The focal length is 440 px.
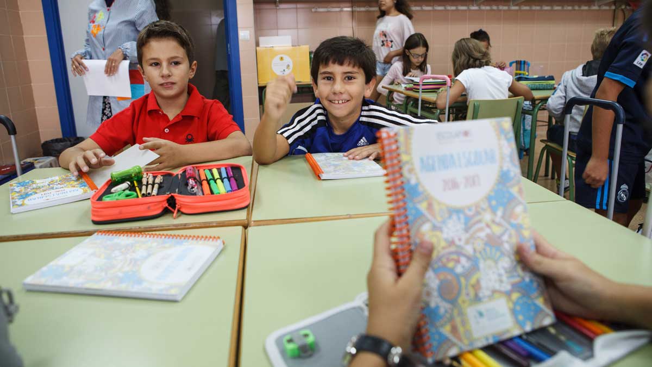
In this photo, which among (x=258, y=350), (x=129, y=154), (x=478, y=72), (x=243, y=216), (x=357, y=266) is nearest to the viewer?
(x=258, y=350)

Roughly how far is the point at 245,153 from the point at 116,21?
169 centimetres

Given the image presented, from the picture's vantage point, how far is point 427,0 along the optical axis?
555cm

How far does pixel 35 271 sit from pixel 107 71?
1.87m

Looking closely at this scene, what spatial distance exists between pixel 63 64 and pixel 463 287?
14.6 ft

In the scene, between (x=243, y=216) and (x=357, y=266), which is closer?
(x=357, y=266)

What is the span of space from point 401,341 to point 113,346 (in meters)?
0.37

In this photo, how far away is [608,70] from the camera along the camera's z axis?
5.62 ft

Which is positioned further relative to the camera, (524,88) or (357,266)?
(524,88)

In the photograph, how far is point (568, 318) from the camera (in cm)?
55

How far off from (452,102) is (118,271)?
3.10 meters

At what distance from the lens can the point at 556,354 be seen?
0.49m

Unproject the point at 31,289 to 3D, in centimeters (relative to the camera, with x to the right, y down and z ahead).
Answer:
(-47, 17, 69)

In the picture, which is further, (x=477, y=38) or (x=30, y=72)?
(x=477, y=38)

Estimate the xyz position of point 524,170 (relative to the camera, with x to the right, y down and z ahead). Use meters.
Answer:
(1.70, -0.11, 3.75)

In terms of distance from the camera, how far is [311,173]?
137cm

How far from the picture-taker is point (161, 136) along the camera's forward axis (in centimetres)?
176

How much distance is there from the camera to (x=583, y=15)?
6.02 metres

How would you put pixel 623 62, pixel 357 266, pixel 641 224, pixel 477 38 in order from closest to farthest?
pixel 357 266
pixel 623 62
pixel 641 224
pixel 477 38

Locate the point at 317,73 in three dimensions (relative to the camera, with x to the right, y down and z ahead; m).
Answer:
(-0.03, -0.45, 1.77)

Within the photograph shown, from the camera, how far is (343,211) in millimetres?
1032

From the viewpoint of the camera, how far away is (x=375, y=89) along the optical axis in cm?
516

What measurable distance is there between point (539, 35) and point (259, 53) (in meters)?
4.03
